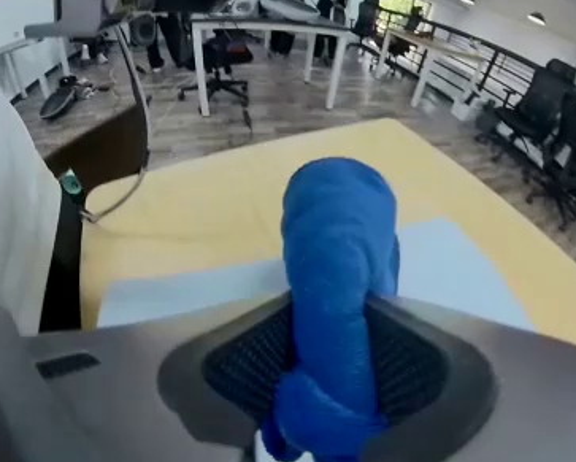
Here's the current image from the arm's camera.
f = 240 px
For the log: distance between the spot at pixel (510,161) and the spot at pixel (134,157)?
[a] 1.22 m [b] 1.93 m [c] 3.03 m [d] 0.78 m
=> c
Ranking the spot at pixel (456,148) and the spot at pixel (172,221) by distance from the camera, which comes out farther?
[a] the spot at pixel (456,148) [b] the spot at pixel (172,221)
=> a
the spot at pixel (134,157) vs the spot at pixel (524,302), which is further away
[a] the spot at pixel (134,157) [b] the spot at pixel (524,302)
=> a
